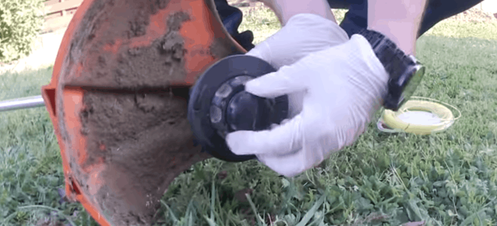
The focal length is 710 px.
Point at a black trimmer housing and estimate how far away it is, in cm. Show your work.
Position in the image: (231, 104)
Edges: (203, 150), (259, 59)
Apparent size = √((259 - 203)² + (150 - 59)²) = 107 px
True size ≈ 11.5 cm
Distance from the camera = focal length · true size / apparent size = 710 · 11.5 / 107 = 76.3 cm
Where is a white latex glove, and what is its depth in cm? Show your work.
Position in the image: (323, 108)
Edges: (258, 157), (375, 57)
Apparent size = √((375 - 258)² + (157 - 57)²) = 154 px
True size ≈ 15.4 cm
Distance from the camera = focal length · true size / apparent size = 710 · 15.4 / 154 = 71.0 cm
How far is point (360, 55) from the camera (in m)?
0.705
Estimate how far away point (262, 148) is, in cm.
71.5
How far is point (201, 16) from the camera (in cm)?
87.2
